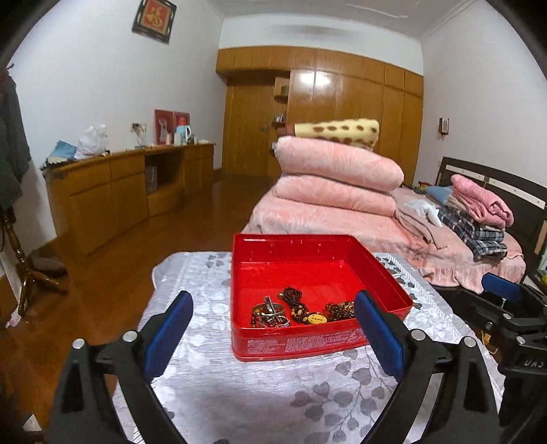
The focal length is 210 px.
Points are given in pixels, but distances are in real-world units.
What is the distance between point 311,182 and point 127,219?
4.617ft

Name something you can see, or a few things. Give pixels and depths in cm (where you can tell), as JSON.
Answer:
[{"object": "white tablecloth", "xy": [212, 382], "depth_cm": 18.7}, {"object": "yellow tag", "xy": [316, 318]}]

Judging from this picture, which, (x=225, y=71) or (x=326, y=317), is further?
(x=225, y=71)

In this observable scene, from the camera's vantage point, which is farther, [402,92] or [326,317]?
[402,92]

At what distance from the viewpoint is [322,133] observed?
920 mm

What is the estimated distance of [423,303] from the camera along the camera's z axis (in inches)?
12.73

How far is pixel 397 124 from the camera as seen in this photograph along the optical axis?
265.7 cm

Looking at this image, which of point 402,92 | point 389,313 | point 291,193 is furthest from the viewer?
point 402,92

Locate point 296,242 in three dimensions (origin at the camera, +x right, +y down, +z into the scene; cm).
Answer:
(4.5, 2.0, 42.0)

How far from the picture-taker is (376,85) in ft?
8.063

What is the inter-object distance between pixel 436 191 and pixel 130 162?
9.128 feet

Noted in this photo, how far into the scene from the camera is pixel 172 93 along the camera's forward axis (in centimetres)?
201.3

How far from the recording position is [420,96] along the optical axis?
2.326 meters

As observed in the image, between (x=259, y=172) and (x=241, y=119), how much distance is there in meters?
1.119

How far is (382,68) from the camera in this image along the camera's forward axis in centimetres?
229.1

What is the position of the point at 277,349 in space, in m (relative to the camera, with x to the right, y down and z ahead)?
(0.004, 0.136, 0.216)

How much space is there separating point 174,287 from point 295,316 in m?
0.207

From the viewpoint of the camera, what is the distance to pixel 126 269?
41.14 inches
